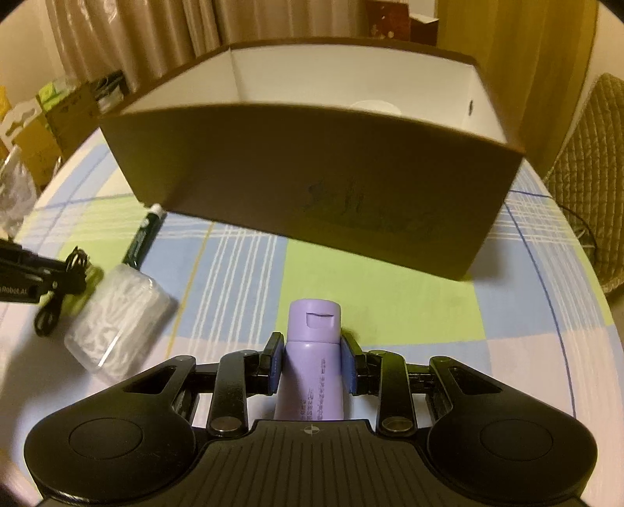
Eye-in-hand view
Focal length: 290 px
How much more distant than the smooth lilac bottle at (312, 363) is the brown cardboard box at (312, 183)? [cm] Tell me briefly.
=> Just about 6.1 cm.
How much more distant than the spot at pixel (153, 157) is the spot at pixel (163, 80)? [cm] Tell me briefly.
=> Just about 4.0 cm.
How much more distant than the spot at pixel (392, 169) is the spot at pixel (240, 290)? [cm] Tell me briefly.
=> Just about 6.3 cm.
